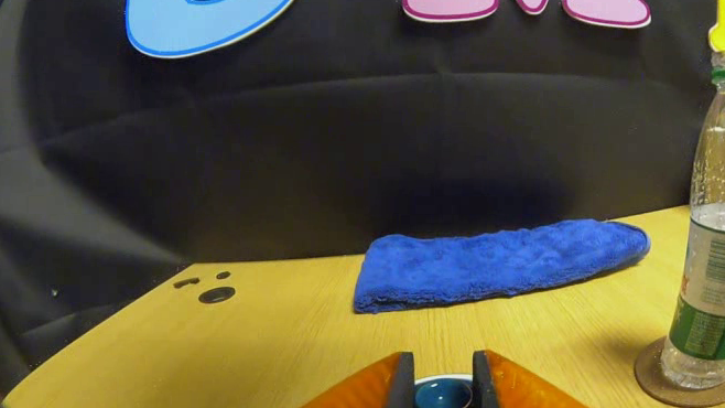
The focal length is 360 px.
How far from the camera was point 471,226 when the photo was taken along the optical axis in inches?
18.16

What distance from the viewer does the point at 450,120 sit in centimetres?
40.1

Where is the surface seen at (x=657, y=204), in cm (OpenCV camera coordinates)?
(47.2, 0.6, 41.8)

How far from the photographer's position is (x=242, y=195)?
0.48 meters

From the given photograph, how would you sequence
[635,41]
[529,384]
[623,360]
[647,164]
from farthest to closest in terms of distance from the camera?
1. [647,164]
2. [635,41]
3. [623,360]
4. [529,384]

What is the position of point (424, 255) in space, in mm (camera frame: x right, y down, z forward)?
(76, 73, 426)

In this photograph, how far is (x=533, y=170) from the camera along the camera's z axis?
0.42 metres

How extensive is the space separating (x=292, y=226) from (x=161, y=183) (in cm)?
22.8

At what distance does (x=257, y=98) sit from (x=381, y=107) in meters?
0.16

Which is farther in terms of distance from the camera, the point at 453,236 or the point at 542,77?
the point at 453,236

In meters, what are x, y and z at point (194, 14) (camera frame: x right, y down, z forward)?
(-0.232, -0.264, 0.350)

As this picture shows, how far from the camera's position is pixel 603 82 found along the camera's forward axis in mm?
353

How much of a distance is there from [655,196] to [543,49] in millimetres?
331

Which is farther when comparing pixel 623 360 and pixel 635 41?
pixel 635 41

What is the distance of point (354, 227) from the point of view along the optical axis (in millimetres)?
486

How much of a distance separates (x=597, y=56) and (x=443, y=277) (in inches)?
14.82

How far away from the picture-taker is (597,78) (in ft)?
1.16

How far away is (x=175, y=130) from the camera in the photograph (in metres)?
0.44

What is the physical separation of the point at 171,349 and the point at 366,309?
217 mm

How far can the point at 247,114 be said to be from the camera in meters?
0.42

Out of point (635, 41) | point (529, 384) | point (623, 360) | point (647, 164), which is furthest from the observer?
point (647, 164)

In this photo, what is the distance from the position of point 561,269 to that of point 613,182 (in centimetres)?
22.0

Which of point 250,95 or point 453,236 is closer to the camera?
point 250,95
